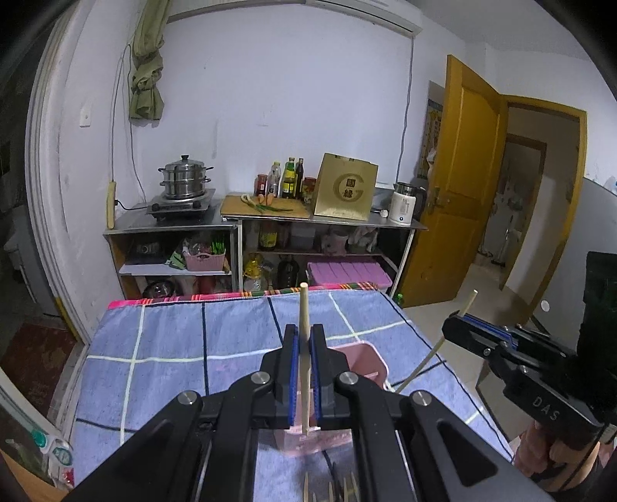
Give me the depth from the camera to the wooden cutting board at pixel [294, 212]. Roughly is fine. 118 centimetres
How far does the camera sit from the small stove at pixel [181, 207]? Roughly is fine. 101 centimetres
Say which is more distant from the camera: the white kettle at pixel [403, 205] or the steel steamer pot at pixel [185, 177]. the white kettle
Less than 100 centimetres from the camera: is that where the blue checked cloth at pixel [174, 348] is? yes
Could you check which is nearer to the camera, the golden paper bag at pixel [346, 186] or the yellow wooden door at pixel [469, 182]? the golden paper bag
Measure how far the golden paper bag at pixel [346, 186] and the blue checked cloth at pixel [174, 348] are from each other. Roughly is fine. 102 centimetres
